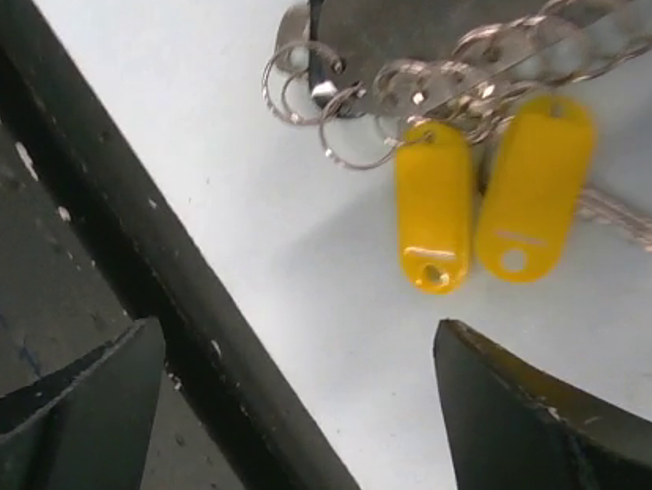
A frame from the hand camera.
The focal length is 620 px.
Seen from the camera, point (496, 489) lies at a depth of 0.097 m.
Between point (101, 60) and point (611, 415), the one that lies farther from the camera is point (101, 60).
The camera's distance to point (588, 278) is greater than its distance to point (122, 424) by 0.062 m.
